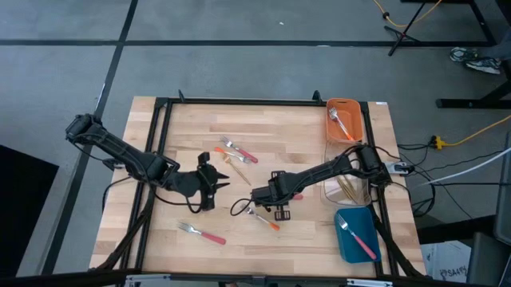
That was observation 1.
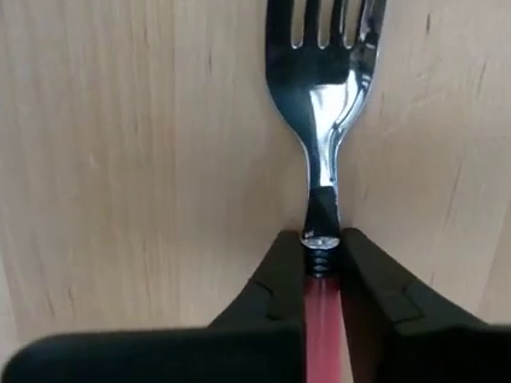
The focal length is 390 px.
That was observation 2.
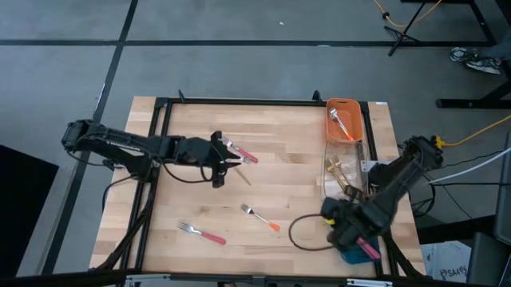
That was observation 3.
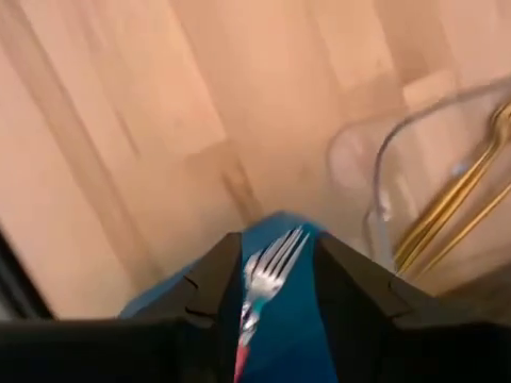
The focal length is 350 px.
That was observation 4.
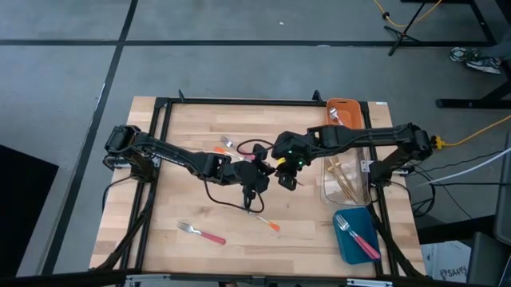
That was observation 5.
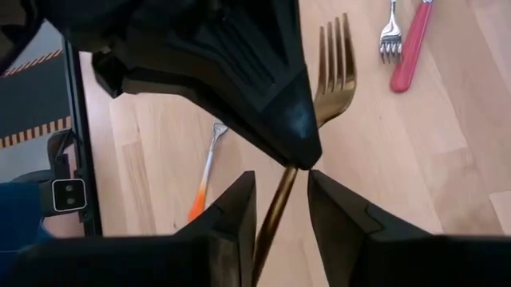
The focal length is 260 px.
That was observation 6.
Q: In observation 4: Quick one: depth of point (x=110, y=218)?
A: Roughly 26.8 cm.
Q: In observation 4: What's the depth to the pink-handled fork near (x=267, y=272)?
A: 27.9 cm, roughly.
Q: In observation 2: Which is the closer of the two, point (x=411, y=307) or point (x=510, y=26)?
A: Should be point (x=411, y=307).
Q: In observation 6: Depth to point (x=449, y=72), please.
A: 26.6 cm.
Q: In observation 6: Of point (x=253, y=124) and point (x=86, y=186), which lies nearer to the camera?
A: Point (x=253, y=124) is closest.
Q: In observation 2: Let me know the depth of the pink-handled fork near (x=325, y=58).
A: Somewhere near 8.8 cm.
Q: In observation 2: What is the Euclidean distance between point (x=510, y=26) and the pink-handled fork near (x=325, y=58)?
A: About 4.7 cm.
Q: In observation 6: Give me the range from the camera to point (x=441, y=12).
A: I'd estimate 27.4 cm.
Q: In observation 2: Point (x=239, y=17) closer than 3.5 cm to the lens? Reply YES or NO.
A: NO
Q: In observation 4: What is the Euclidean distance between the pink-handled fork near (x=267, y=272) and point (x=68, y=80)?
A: Just about 20.9 cm.
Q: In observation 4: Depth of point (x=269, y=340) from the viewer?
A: Point (x=269, y=340) sits about 30.1 cm away.
